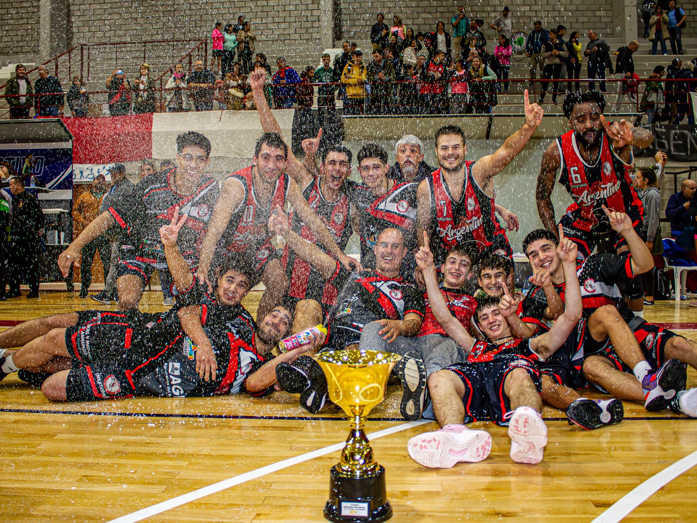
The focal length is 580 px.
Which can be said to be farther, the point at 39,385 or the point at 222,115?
the point at 222,115

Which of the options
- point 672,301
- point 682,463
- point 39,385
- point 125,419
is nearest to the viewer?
point 682,463

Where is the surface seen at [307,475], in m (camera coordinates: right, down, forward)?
(-0.16, 0.81, 2.19)

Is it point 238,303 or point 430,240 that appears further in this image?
point 430,240

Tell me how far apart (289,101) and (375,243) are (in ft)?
27.9

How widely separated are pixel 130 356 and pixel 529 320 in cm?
225

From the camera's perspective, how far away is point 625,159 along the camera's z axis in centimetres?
385

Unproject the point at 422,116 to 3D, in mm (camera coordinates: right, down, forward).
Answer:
(1398, -2738, 10889)

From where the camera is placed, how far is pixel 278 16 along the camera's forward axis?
1576 centimetres

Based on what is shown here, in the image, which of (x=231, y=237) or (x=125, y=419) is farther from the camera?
(x=231, y=237)

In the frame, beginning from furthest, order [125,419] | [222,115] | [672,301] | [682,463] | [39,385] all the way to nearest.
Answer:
[222,115]
[672,301]
[39,385]
[125,419]
[682,463]

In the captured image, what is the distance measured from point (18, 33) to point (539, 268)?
18.7 m

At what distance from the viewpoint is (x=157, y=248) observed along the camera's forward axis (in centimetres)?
438

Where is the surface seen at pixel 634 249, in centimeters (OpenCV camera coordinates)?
(153, -6, 307)

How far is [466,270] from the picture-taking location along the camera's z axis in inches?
144

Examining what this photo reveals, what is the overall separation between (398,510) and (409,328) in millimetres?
1590

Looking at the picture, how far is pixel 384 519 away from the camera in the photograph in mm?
1809

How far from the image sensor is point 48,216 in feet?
36.7

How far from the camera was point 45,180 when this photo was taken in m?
11.6

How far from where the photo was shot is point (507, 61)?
12490mm

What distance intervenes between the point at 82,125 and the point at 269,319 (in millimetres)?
9735

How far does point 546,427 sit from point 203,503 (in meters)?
1.43

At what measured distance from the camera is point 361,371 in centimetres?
189
